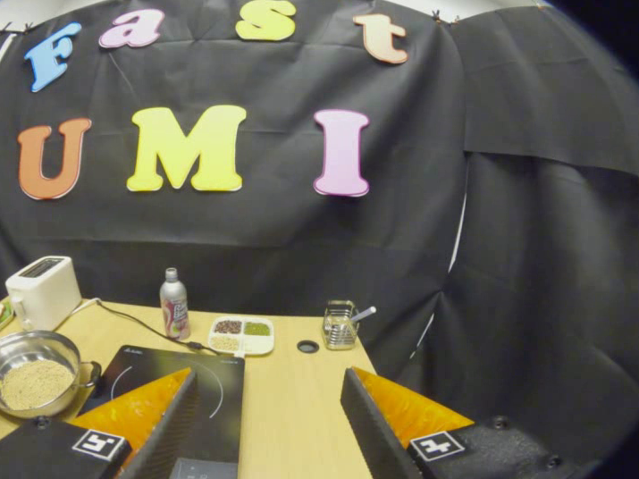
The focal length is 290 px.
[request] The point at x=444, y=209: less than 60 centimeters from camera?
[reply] no
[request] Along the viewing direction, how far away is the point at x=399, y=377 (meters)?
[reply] 0.992 meters
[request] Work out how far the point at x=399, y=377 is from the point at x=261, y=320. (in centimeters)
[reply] 67.5 centimeters
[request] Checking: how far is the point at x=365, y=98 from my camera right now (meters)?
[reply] 0.746 meters
